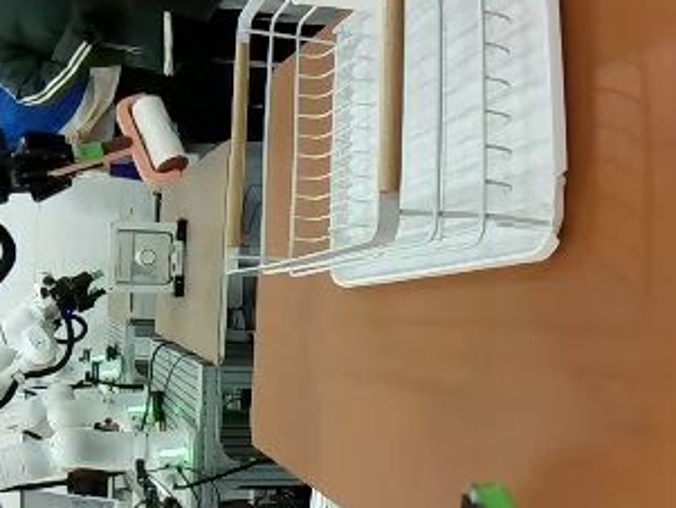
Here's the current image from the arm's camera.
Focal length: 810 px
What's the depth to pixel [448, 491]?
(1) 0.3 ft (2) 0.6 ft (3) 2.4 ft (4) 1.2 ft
3

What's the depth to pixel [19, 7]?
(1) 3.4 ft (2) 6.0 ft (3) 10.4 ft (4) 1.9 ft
2

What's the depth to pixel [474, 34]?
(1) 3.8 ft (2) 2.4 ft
2

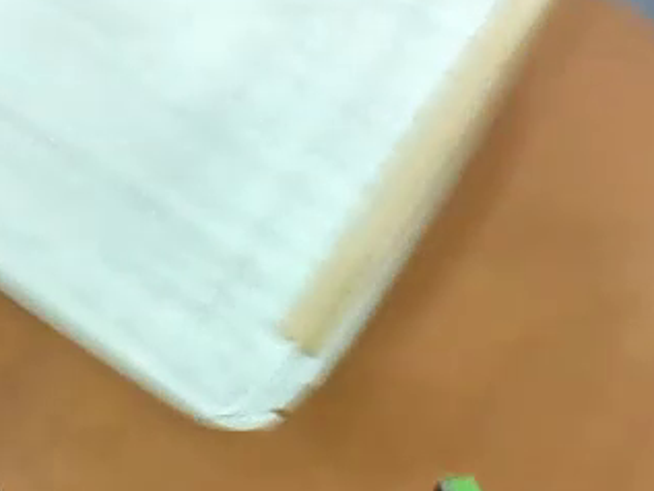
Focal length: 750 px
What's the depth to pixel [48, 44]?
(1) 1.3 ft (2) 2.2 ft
1

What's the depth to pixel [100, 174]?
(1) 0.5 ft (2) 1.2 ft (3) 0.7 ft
2

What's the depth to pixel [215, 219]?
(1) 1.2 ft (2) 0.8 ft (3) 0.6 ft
1

